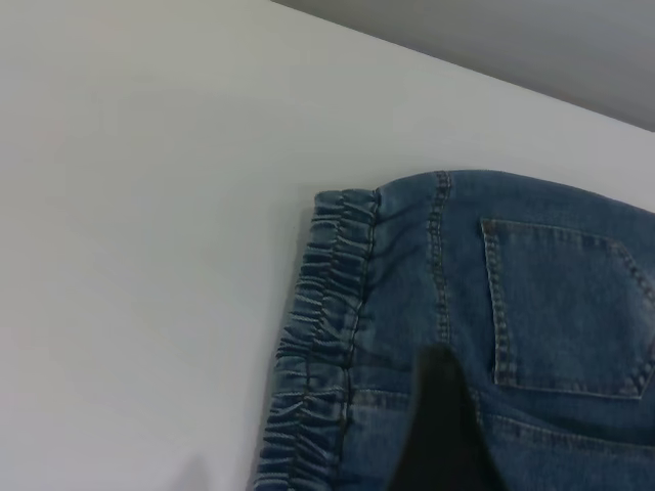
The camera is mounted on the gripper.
Comparing how far the surface at (x=447, y=63) and the surface at (x=477, y=267) are from the camera, the farther is the surface at (x=447, y=63).
The camera is separated from the surface at (x=35, y=292) by 34.9 cm.
In this image, the depth of the surface at (x=500, y=199) is roughly 44.8 cm.
The surface at (x=59, y=317) lies at roughly 34.7 cm from the camera.
Between the surface at (x=100, y=234) and the surface at (x=6, y=469), the lens is nearest to the surface at (x=6, y=469).
A straight line from the surface at (x=35, y=292) to the surface at (x=59, y=317) would be 2.0 cm long.
